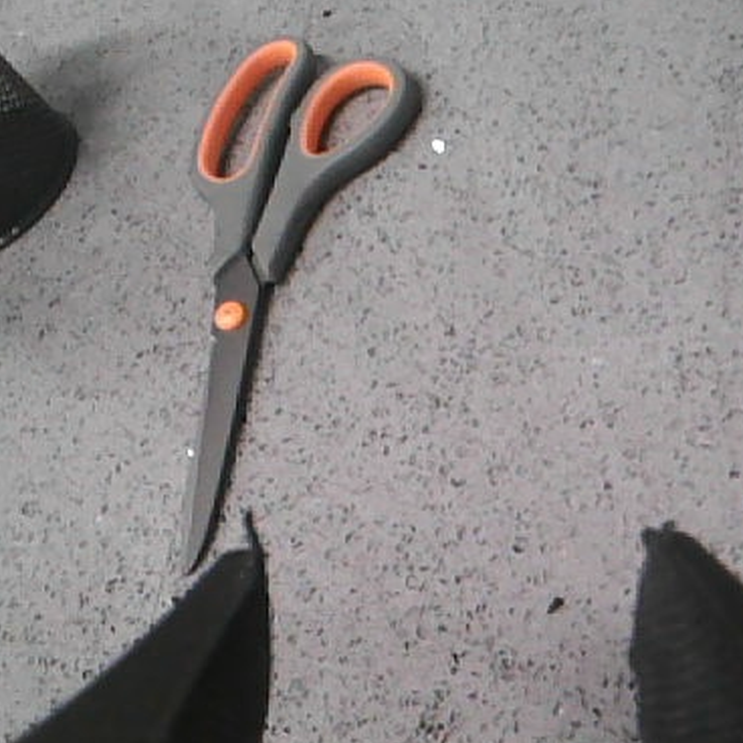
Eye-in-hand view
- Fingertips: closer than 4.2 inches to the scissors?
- No
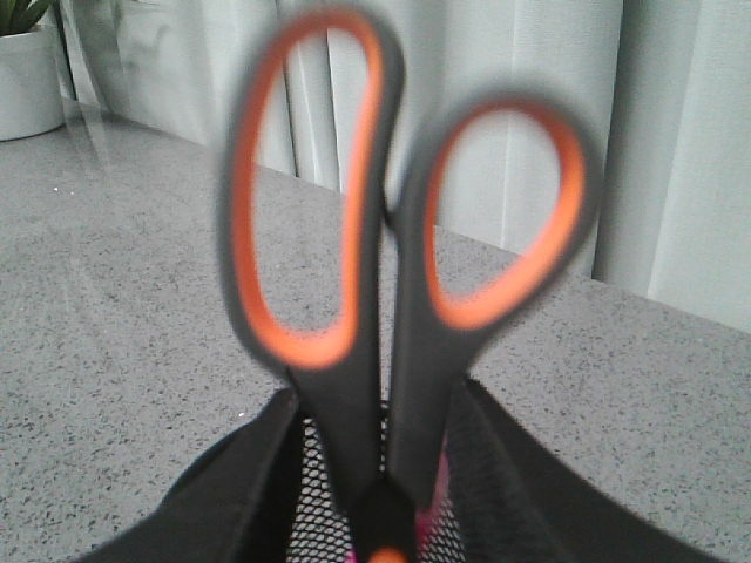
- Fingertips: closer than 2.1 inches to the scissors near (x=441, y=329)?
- Yes
